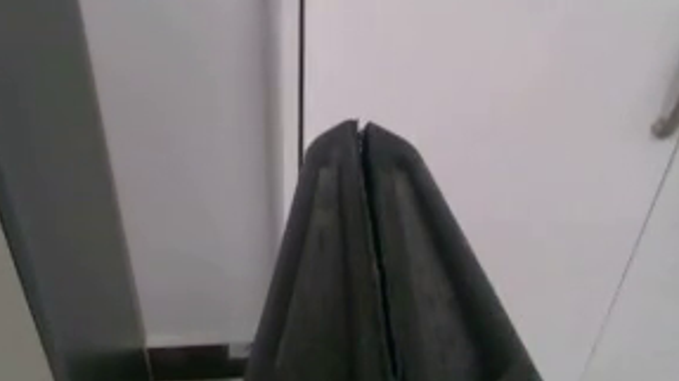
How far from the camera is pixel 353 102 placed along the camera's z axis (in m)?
0.396

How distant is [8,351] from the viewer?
48.1cm

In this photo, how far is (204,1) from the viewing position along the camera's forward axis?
592 millimetres

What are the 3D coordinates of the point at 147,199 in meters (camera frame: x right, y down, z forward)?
(-0.178, 0.009, 0.710)

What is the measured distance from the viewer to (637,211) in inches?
18.18

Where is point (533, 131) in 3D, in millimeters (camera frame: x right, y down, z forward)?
(102, -31, 416)

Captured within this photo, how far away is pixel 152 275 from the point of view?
768mm

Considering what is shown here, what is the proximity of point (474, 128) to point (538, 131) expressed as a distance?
0.114 ft

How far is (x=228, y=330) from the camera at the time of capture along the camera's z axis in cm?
82.5

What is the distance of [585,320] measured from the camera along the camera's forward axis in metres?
0.521

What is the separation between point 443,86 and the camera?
39.3 centimetres

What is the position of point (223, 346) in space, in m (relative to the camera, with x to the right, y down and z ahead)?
(-0.126, 0.169, 0.831)

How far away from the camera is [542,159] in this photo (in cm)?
42.8
